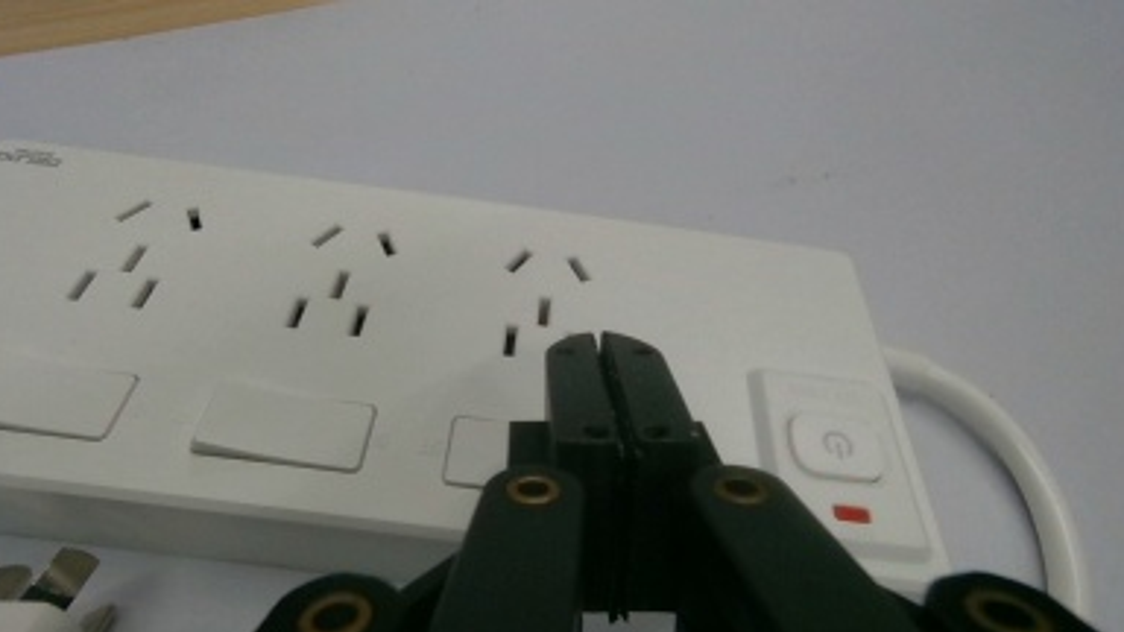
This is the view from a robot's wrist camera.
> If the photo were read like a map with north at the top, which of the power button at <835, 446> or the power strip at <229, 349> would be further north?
the power strip
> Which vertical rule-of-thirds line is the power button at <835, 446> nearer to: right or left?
right
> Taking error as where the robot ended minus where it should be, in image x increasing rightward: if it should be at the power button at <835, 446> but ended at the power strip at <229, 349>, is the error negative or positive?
negative
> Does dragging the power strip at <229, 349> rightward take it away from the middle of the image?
no
